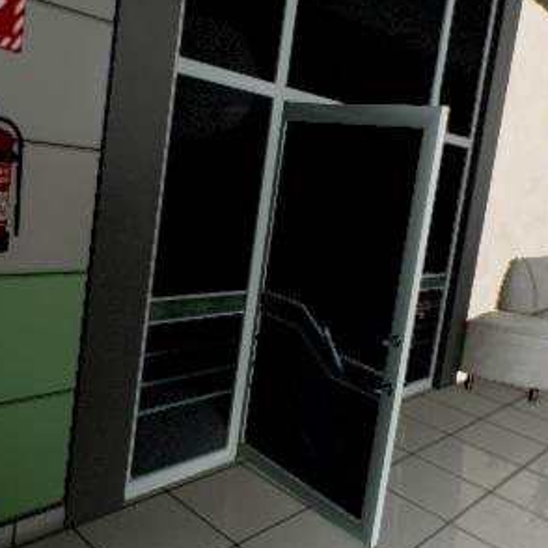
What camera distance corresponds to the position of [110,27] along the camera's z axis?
2266 millimetres

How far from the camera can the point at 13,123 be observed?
1.96 metres

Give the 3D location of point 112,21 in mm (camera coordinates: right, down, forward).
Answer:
(-634, -997, 2266)

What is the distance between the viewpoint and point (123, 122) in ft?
7.80

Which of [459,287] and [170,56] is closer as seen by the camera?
[170,56]

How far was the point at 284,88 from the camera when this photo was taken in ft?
9.97

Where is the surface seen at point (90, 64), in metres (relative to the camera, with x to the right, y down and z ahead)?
(-0.71, -0.82, 2.24)

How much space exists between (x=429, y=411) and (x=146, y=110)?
10.4 ft

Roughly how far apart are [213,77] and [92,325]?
48.5 inches

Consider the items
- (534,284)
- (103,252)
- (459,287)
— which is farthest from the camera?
(534,284)

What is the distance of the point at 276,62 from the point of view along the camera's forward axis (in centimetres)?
298

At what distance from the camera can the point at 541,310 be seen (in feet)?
18.6

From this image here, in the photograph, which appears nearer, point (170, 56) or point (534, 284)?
point (170, 56)

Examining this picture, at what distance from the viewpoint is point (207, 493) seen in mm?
3050

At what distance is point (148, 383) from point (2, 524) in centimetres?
79

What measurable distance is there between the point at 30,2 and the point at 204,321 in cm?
164

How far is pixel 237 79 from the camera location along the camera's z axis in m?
2.80

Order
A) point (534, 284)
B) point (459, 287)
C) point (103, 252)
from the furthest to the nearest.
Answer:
point (534, 284)
point (459, 287)
point (103, 252)

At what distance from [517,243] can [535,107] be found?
4.19ft

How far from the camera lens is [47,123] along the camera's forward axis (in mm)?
2180

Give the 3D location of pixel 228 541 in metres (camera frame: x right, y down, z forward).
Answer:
(-0.20, 1.15, 2.70)

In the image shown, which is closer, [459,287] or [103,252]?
[103,252]

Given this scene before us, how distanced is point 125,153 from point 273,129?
911mm
